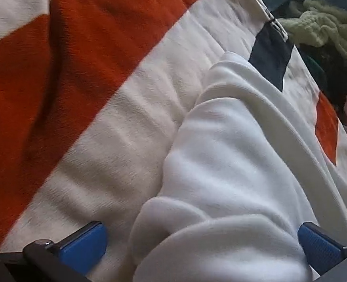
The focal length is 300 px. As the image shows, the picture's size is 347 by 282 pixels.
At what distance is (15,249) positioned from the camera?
11.2 cm

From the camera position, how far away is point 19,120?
0.457 feet

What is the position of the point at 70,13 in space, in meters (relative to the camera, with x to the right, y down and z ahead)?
(-0.075, -0.091, 0.189)

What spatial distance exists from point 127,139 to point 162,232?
71 millimetres

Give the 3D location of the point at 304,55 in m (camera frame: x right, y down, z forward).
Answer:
(0.568, -0.385, 1.175)

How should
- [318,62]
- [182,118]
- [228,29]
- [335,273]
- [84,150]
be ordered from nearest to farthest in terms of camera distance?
1. [335,273]
2. [84,150]
3. [182,118]
4. [228,29]
5. [318,62]

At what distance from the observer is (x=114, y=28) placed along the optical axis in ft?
0.71

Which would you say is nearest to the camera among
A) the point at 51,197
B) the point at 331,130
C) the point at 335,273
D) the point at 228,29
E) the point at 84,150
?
the point at 335,273

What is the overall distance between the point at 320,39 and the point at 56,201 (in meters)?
1.37

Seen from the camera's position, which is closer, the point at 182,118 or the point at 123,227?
the point at 123,227

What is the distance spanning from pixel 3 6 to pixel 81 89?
0.256ft

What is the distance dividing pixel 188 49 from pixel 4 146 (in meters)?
0.21

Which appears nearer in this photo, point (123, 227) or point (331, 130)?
point (123, 227)

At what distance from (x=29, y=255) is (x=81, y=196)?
2.42 inches

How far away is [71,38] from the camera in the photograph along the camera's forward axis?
182 millimetres

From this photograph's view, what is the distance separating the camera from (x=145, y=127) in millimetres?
197

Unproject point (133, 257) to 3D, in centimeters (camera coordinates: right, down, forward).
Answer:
(-2.2, 6.1, 14.6)

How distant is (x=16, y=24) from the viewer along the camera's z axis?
154mm

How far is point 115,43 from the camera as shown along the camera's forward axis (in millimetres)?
212

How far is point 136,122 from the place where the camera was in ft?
0.64

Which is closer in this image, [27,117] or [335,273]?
[335,273]

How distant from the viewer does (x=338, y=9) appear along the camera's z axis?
126.6 centimetres

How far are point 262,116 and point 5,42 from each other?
176 millimetres
